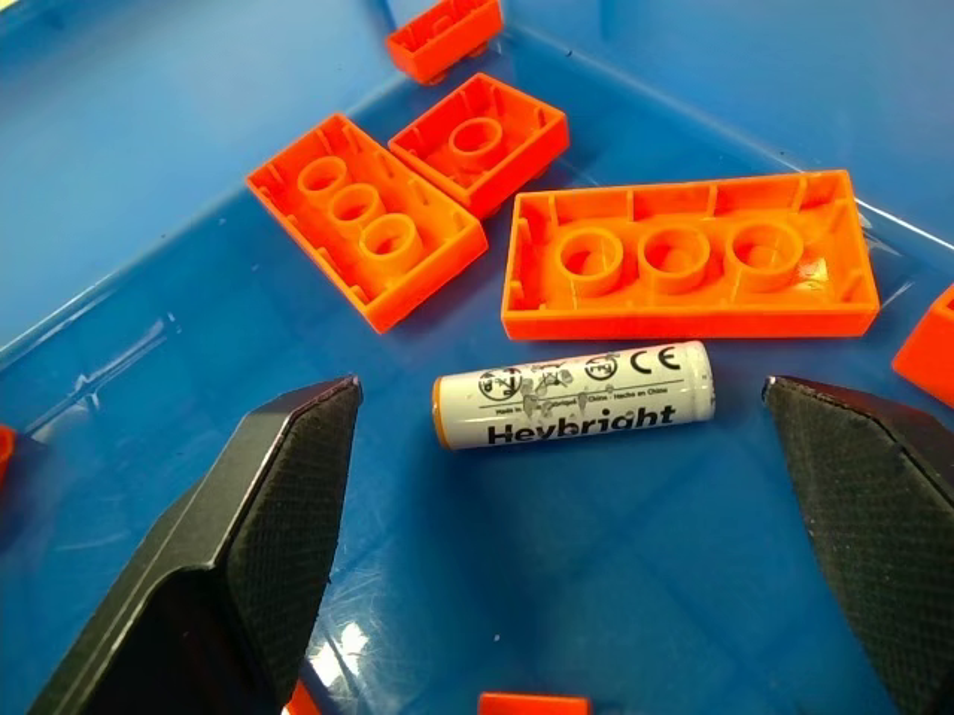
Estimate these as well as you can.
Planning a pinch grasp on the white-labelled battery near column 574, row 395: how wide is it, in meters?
Somewhere near 0.014 meters.
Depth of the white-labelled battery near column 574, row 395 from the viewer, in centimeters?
It's 10.3 centimeters away.
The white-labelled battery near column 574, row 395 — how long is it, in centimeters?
I make the white-labelled battery near column 574, row 395 about 4.8 centimeters.
